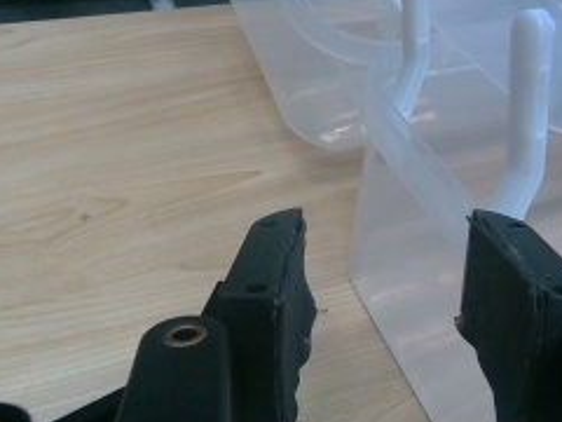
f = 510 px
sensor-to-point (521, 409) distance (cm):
8
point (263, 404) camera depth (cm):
8
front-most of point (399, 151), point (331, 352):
point (399, 151)
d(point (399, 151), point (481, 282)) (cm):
8
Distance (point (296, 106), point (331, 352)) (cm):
15
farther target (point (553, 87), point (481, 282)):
point (553, 87)
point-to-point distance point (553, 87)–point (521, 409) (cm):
8
